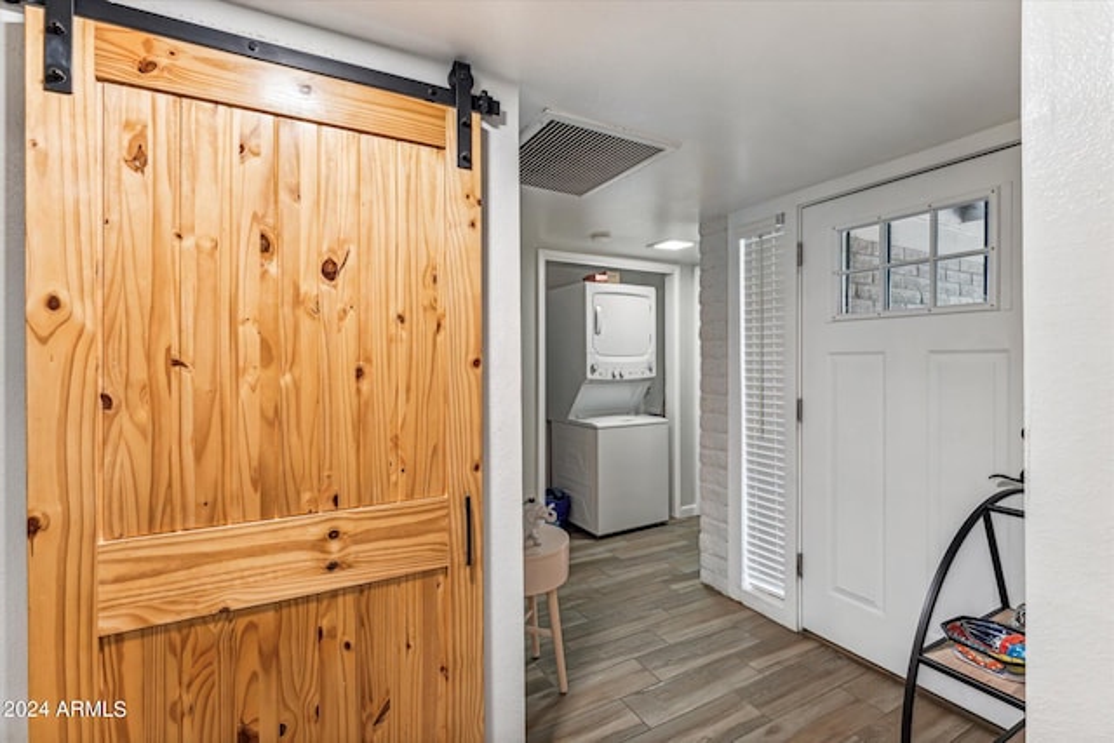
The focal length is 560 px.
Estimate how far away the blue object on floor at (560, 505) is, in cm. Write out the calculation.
Endpoints: (560, 488), (560, 527)
Real size ≈ 30.6 cm
Size in the image = 527 - 488 = 39 px
Distance from the camera = focal length · real size / size in the image = 560 · 30.6 / 39 = 439.4 cm
